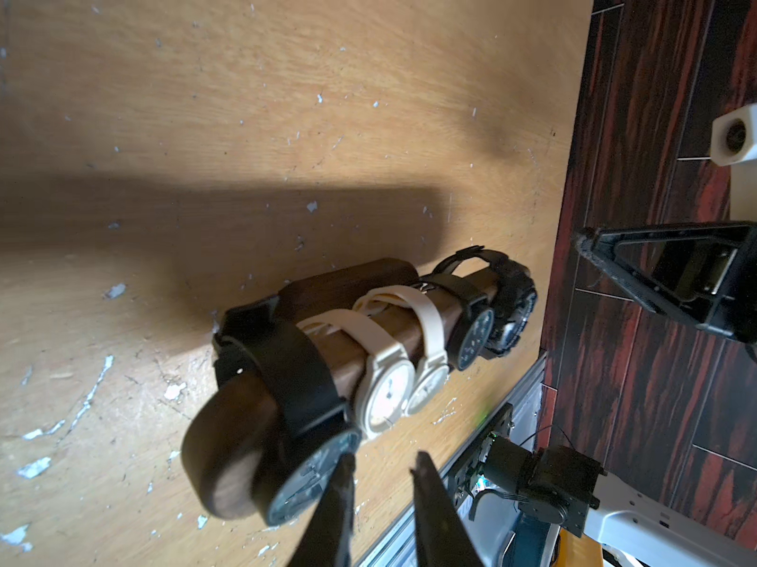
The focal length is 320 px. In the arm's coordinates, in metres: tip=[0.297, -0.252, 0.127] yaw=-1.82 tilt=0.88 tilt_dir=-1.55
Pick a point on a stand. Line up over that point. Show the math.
Stand: at (228, 467)
Where the gripper would land: (339, 439)
Offset right in the picture ≈ -0.031 m
Offset up in the picture ≈ 0.004 m
Picture right, in the arm's axes = (cos(yaw), sin(yaw)) = (cos(-1.82), sin(-1.82)) = (-0.247, -0.969)
Picture up, in the arm's axes = (-sin(yaw), cos(yaw)) = (0.969, -0.247)
Move = offset right × picture right + offset up × picture up = -0.031 × (-0.247, -0.969) + 0.004 × (0.969, -0.247) = (0.012, 0.029) m
Goal = tip + move = (0.297, -0.252) + (0.012, 0.029) = (0.309, -0.223) m
Distance to move = √(0.012² + 0.029²) = 0.031 m
Lined up to begin with (within 0.02 m)? 0.031 ≥ 0.02, so no
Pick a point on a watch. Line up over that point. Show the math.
Watch: at (305, 377)
Where the gripper would land: (339, 439)
Offset right in the picture ≈ -0.003 m
Offset up in the picture ≈ 0.019 m
Picture right, in the arm's axes = (cos(yaw), sin(yaw)) = (cos(-1.82), sin(-1.82)) = (-0.247, -0.969)
Picture up, in the arm's axes = (-sin(yaw), cos(yaw)) = (0.969, -0.247)
Move = offset right × picture right + offset up × picture up = -0.003 × (-0.247, -0.969) + 0.019 × (0.969, -0.247) = (0.019, -0.002) m
Goal = tip + move = (0.297, -0.252) + (0.019, -0.002) = (0.316, -0.254) m
Distance to move = √(0.019² + (-0.002)²) = 0.019 m
Lined up to begin with (within 0.02 m)? 0.019 < 0.02, so yes
